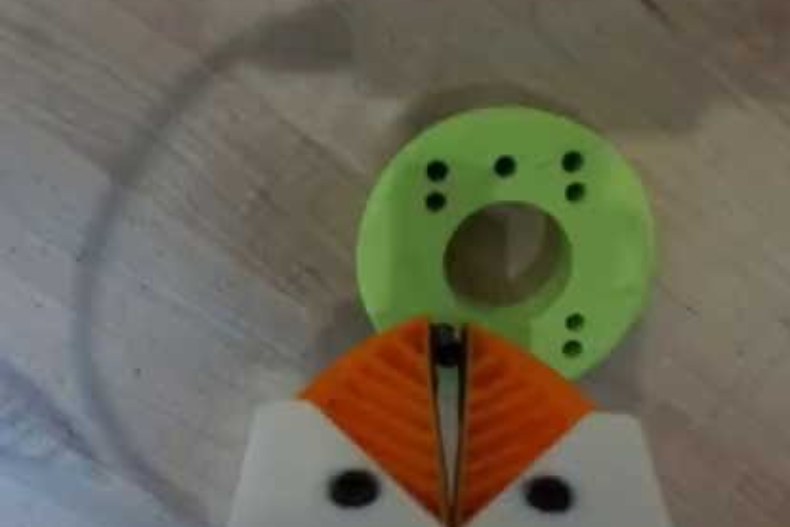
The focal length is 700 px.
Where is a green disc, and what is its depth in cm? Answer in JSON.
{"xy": [582, 220], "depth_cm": 20.3}
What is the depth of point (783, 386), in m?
0.243
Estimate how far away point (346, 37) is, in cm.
19.9
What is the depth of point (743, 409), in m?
0.246
